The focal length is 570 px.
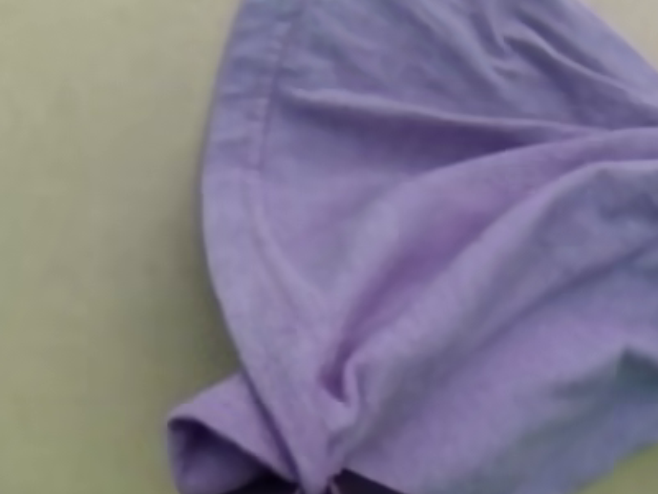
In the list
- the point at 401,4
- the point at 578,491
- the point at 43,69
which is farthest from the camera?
the point at 578,491

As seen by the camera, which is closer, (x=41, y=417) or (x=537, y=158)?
(x=41, y=417)

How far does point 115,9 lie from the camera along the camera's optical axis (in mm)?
187

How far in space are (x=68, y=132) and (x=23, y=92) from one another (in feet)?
0.079

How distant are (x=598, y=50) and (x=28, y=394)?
0.279 meters

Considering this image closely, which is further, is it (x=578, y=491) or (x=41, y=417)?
(x=578, y=491)

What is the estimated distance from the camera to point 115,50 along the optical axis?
0.615 ft

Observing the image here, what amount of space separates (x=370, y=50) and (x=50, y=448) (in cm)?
19.4

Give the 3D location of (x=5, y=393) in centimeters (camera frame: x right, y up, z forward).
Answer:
(-12.0, -5.1, 18.0)

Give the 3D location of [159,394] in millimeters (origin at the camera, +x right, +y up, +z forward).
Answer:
(-62, -53, 196)

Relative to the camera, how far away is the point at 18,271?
18.1 centimetres

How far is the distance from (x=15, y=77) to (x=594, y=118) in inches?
9.18

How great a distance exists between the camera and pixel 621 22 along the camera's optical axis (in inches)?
9.63

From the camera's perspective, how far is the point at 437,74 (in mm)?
215

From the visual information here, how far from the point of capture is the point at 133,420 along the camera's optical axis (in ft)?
0.634

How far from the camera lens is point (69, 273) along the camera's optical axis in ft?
0.611

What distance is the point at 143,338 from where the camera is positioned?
0.194 meters
